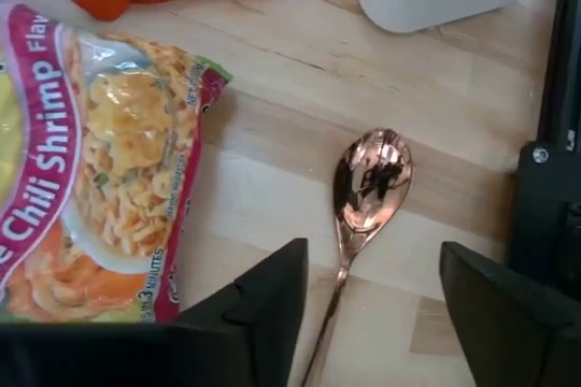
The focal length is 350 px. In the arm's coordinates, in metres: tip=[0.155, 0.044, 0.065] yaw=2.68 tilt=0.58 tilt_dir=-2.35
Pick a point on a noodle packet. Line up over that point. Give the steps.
Noodle packet: pixel (96, 171)
Spot straight below the gripper: (331, 256)
Error right in the picture ≈ -0.101 m
Error up in the picture ≈ 0.031 m
Picture right, in the arm's axes = (cos(yaw), sin(yaw)) = (cos(2.68), sin(2.68)) = (-0.895, 0.445)
Picture up, in the arm's axes = (-sin(yaw), cos(yaw)) = (-0.445, -0.895)
Move = error right · picture right + error up · picture up = -0.101 · (-0.895, 0.445) + 0.031 · (-0.445, -0.895) = (0.077, -0.073) m
New position = tip + move = (0.155, 0.044) + (0.077, -0.073) = (0.232, -0.029) m
Distance to move = √(0.077² + (-0.073)²) = 0.106 m
Lined up already (within 0.02 m)? 0.106 ≥ 0.02, so no
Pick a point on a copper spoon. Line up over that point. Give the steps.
Copper spoon: pixel (359, 215)
Spot straight below the gripper: (331, 256)
Error right in the picture ≈ 0.013 m
Error up in the picture ≈ 0.022 m
Picture right, in the arm's axes = (cos(yaw), sin(yaw)) = (cos(2.68), sin(2.68)) = (-0.895, 0.445)
Picture up, in the arm's axes = (-sin(yaw), cos(yaw)) = (-0.445, -0.895)
Move = error right · picture right + error up · picture up = 0.013 · (-0.895, 0.445) + 0.022 · (-0.445, -0.895) = (-0.021, -0.014) m
New position = tip + move = (0.155, 0.044) + (-0.021, -0.014) = (0.134, 0.030) m
Distance to move = √((-0.021)² + (-0.014)²) = 0.025 m
Lined up already (within 0.02 m)? 0.025 ≥ 0.02, so no
